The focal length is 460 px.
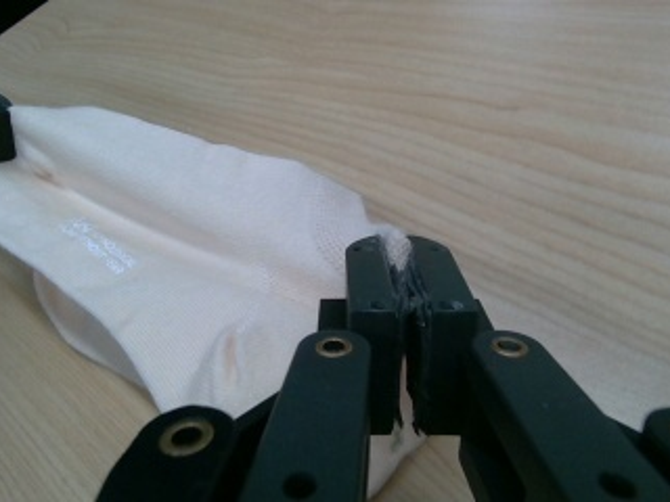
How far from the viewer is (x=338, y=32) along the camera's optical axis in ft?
0.852

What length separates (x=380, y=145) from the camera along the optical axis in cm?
19.7

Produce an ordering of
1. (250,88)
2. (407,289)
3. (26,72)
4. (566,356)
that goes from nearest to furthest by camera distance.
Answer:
(407,289), (566,356), (250,88), (26,72)

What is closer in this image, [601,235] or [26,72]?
[601,235]

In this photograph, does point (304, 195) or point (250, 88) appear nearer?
point (304, 195)

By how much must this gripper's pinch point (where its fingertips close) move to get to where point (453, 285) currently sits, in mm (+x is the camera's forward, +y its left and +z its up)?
(-30, -7, 0)

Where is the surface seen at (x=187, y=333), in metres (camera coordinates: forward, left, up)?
(0.125, 0.040, -0.022)

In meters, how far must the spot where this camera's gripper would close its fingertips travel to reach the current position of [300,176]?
0.057

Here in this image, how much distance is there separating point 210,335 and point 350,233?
47 mm

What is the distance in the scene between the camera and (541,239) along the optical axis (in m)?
0.149

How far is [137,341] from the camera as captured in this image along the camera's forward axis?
0.126m

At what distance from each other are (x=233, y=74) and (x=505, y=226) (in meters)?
0.188

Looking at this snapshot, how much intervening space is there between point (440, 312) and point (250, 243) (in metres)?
0.077

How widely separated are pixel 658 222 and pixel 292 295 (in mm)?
118

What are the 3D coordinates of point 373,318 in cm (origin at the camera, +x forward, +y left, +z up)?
(7.6, -0.7, -1.1)

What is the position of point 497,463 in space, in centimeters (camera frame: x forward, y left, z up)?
(6.5, -2.4, -3.1)

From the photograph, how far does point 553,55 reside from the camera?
0.197 meters

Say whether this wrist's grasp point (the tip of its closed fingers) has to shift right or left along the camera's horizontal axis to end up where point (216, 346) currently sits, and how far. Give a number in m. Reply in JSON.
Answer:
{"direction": "left", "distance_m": 0.045}

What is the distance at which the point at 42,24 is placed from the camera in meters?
0.410

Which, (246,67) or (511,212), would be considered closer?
(511,212)

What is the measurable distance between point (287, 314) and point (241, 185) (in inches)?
2.15

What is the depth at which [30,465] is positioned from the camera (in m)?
0.160

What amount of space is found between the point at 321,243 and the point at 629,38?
170 millimetres

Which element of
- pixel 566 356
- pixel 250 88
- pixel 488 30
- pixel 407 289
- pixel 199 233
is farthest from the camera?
pixel 250 88

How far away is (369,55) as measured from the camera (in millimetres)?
238

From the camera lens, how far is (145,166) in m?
0.171

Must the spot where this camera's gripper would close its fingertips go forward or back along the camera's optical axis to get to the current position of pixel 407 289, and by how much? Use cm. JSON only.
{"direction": "back", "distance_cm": 2.3}
